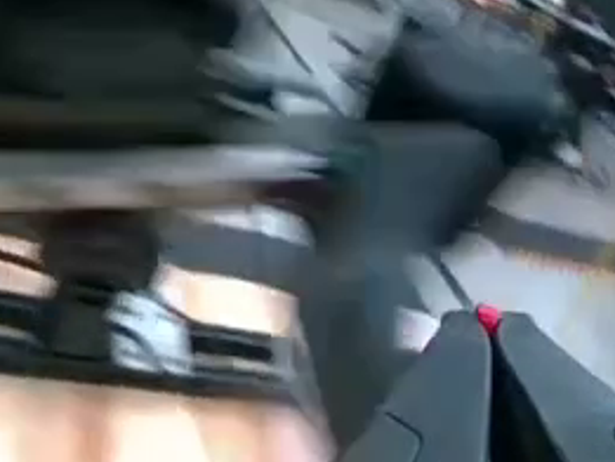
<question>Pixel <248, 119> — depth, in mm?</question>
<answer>161mm or so.</answer>
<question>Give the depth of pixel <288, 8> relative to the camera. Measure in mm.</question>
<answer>It's about 5356mm away.</answer>
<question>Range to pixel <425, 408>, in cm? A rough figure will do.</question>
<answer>Estimated at 7cm.</answer>
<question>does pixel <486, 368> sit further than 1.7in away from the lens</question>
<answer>Yep</answer>
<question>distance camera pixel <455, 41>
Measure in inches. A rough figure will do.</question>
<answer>That's 6in.</answer>
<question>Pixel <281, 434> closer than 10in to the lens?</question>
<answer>Nope</answer>
